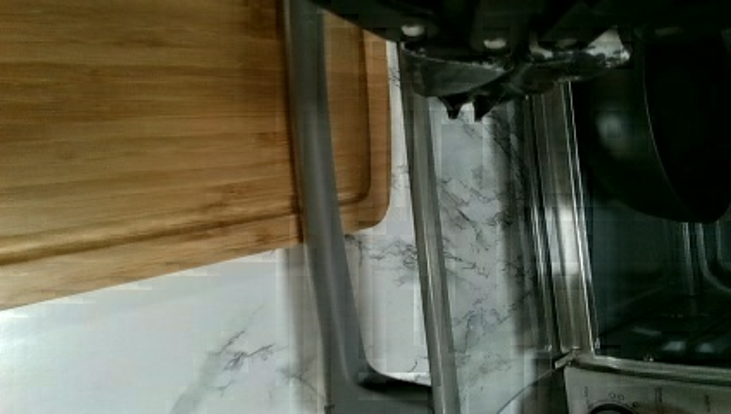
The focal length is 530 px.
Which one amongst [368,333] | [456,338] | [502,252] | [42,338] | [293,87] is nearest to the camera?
[42,338]

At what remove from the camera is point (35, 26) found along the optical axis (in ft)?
0.621

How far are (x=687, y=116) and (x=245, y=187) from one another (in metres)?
0.333

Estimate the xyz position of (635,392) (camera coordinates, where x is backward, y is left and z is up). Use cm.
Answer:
(-32.0, -15.7, -11.4)

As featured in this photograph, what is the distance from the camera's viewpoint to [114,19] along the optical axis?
0.207 metres

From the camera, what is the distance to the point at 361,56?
28.4 centimetres

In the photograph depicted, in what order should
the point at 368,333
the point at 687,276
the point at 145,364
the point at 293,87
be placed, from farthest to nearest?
the point at 687,276
the point at 368,333
the point at 293,87
the point at 145,364

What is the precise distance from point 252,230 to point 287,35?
93 millimetres

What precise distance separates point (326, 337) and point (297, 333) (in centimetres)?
3.4

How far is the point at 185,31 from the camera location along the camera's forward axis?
8.84 inches

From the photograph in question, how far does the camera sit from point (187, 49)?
225 millimetres

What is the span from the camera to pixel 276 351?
260 mm

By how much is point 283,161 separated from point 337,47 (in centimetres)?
7.0

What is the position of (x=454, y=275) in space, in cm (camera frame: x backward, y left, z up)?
(-34.2, -5.2, -4.7)

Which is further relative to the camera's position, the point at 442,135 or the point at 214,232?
the point at 442,135

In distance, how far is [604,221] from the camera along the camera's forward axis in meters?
0.387

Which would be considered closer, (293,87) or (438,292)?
(438,292)

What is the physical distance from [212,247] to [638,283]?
341mm

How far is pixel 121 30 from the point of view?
20.8 cm

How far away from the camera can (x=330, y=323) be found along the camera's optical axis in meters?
0.236

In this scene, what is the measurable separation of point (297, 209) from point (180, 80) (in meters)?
0.076

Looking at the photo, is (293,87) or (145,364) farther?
(293,87)

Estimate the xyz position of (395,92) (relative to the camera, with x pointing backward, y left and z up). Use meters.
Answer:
(-0.313, -0.013, 0.064)
